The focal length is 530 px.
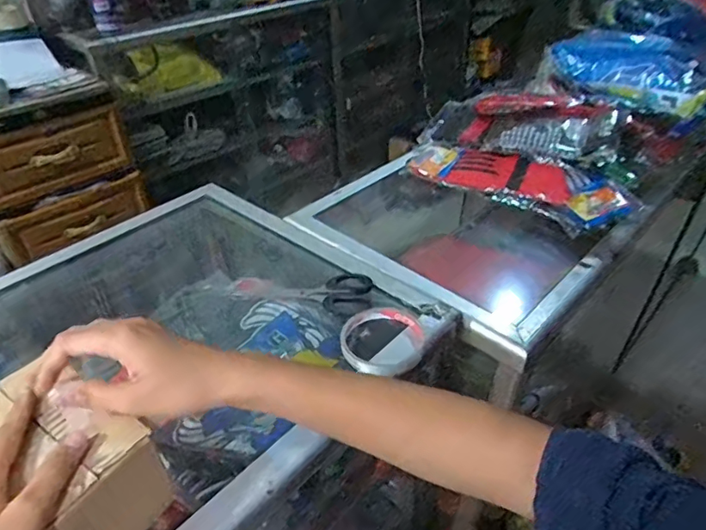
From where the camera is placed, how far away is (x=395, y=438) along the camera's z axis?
36.1 centimetres

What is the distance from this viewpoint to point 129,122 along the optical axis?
186.6 centimetres

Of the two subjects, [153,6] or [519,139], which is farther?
[153,6]

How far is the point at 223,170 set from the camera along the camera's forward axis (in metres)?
2.15

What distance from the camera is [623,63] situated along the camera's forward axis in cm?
84.7

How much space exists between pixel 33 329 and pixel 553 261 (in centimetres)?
165.8

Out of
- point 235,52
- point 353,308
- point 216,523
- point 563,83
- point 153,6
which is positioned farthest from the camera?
point 235,52

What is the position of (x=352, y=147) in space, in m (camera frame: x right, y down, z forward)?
(-0.004, -0.547, 2.464)

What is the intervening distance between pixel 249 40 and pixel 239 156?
439 mm

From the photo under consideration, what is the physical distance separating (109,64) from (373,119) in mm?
1163

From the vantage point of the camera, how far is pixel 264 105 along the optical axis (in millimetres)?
2184

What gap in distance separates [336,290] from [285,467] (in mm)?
213

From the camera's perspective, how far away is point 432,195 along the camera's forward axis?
2.756 ft

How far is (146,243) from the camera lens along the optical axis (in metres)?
1.75

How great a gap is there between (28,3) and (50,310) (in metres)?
0.97

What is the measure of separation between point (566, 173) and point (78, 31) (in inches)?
60.40

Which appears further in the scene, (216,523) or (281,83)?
(281,83)

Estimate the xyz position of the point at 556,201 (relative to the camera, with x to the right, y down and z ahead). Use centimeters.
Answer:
(27.8, -8.6, 72.0)

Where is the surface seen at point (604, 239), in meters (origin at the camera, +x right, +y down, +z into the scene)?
(0.335, -0.034, 0.704)

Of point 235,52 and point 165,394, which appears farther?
point 235,52

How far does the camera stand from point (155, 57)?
181.1 cm

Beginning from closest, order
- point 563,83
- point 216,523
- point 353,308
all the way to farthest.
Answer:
point 216,523
point 353,308
point 563,83

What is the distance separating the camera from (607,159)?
722 millimetres
